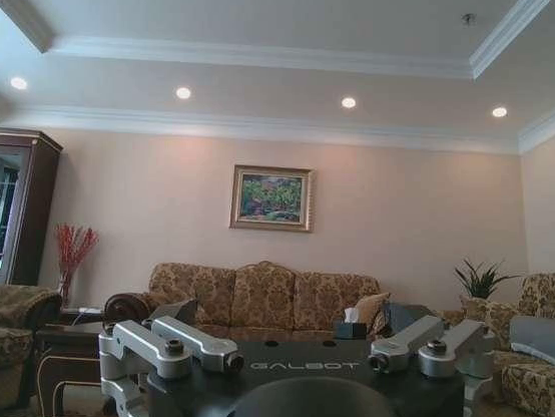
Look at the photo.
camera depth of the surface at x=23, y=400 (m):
2.09
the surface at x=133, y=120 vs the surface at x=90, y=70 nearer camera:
surface at x=90, y=70
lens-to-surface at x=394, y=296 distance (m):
3.41
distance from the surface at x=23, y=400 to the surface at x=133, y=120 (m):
2.73
